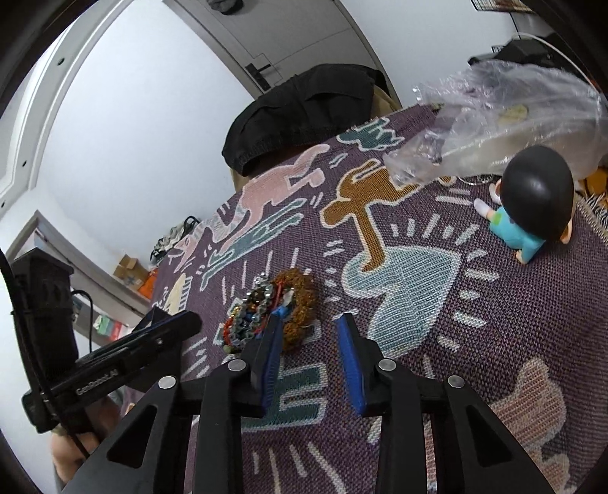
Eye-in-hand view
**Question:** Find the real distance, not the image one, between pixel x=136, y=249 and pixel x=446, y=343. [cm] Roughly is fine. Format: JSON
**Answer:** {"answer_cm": 273}

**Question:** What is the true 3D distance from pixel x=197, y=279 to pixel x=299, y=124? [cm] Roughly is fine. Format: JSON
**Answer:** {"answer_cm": 46}

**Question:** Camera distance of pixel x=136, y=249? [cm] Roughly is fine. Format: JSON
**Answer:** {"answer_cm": 204}

